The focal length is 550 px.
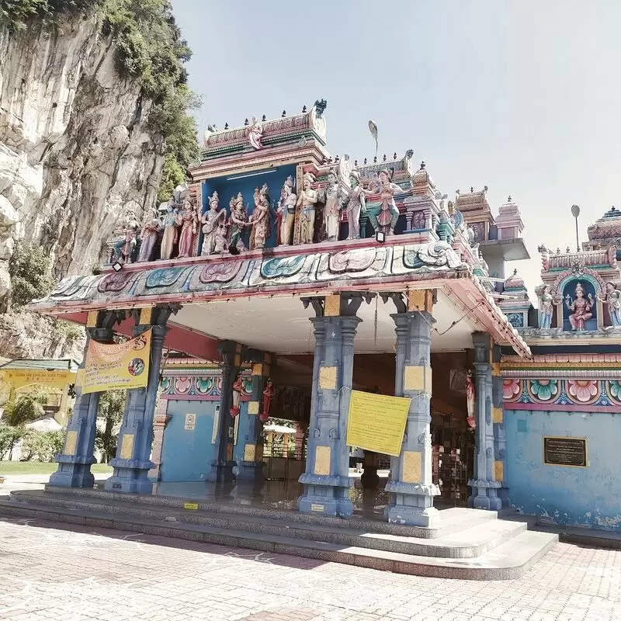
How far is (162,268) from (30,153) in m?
21.7

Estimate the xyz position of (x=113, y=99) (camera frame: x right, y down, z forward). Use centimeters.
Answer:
(-1175, -1258, 3275)

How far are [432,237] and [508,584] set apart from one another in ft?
16.5

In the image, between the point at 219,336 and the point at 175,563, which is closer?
the point at 175,563

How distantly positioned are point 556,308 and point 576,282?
2.43 ft

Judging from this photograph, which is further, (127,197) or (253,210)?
(127,197)

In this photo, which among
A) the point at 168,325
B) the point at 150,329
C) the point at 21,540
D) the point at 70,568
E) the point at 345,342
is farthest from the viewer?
the point at 168,325

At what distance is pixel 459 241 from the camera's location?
10.3 m

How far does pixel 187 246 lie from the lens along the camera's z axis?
11055mm

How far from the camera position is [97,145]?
1272 inches

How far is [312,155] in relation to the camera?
10.1 meters

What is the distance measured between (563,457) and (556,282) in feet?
12.7

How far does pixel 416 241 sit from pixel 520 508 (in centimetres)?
707

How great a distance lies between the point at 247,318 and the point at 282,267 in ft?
10.2

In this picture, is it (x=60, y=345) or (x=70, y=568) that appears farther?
(x=60, y=345)

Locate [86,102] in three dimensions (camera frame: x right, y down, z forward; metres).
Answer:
(-12.80, -11.92, 31.36)

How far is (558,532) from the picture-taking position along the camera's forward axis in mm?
10734

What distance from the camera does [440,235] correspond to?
9.24m

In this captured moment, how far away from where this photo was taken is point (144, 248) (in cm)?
1155

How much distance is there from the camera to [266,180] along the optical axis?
35.5 ft

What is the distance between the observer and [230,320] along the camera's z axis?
1244 cm

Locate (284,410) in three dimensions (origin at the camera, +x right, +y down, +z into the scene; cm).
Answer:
(-90, 346, 1902)

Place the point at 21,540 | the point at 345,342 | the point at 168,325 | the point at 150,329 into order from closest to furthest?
the point at 21,540 → the point at 345,342 → the point at 150,329 → the point at 168,325
